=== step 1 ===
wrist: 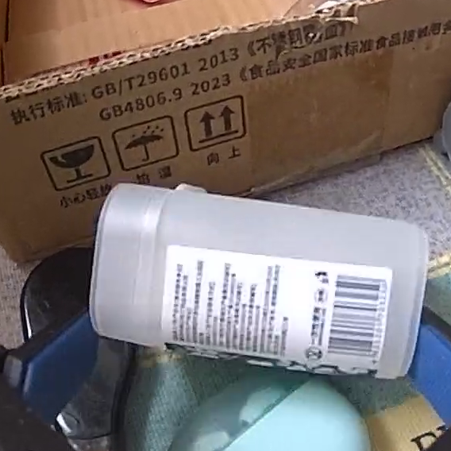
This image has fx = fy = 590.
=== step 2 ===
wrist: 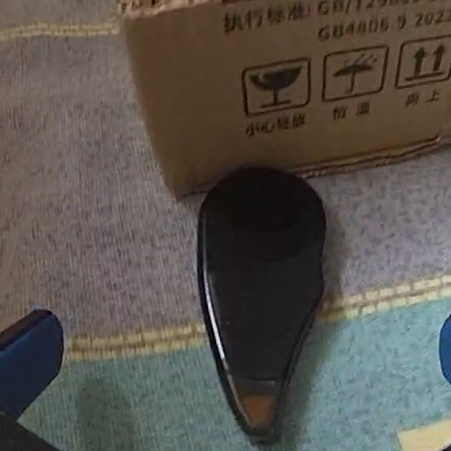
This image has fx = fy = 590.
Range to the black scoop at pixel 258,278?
169mm.
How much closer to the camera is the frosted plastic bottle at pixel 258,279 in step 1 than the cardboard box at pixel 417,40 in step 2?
37mm.
